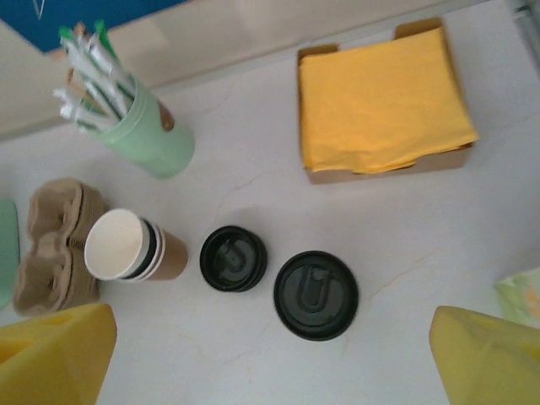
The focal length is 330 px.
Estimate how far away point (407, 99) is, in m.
0.451
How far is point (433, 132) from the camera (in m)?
0.415
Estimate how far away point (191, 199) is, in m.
0.553
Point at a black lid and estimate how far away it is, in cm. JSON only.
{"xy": [315, 288], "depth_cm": 32.6}
